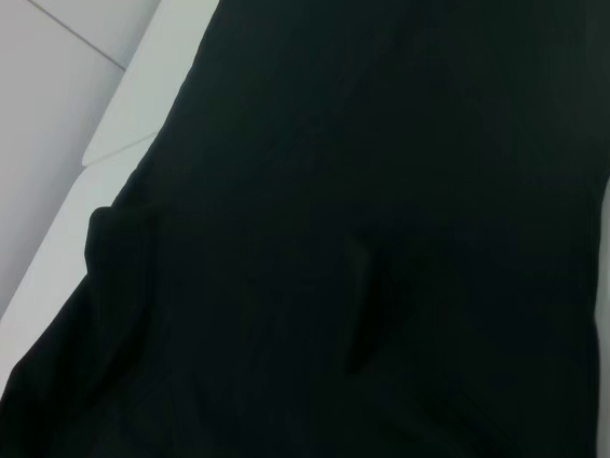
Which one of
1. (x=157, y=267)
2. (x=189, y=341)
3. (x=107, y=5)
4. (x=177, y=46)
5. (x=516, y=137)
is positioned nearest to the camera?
(x=516, y=137)

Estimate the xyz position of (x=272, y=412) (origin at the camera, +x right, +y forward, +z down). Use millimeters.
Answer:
(-17, 342, 95)

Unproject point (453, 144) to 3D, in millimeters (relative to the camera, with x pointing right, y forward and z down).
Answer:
(78, 339, -44)

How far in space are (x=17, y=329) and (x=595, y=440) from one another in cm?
62.3

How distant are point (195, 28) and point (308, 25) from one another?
279mm

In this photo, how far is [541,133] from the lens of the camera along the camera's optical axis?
11.87 inches

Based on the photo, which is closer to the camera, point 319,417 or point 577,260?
point 577,260

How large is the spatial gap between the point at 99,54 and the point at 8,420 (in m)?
0.585

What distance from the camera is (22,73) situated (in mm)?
869

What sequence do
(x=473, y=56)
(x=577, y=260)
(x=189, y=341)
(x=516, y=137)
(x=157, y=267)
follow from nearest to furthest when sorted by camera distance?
(x=577, y=260)
(x=516, y=137)
(x=473, y=56)
(x=189, y=341)
(x=157, y=267)

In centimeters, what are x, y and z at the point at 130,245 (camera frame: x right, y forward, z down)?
(-15.4, 58.0, 1.5)

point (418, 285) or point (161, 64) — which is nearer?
point (418, 285)

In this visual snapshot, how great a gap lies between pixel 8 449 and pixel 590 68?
1.575 feet

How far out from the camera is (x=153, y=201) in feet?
1.958

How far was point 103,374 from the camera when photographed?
0.485m

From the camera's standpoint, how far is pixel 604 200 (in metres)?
0.271

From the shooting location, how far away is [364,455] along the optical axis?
0.951 feet

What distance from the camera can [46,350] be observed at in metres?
0.537

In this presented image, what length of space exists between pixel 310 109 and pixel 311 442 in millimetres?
249

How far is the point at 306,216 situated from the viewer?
0.403m

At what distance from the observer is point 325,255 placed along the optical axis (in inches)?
14.69

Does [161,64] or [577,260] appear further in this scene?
[161,64]

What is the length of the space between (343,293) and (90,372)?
0.829 feet
